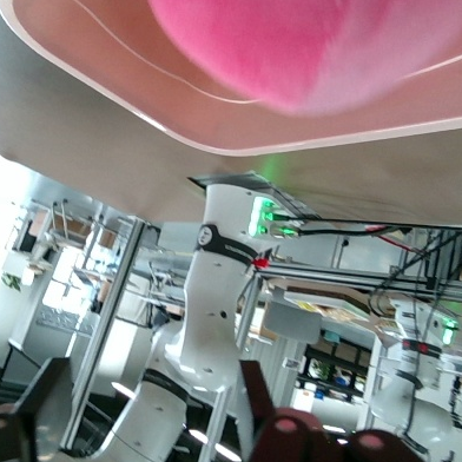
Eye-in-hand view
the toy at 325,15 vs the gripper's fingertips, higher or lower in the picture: higher
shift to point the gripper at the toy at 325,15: right 9.8 centimetres; up 17.0 centimetres
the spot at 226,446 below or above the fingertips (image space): below
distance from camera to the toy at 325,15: 28.4 centimetres
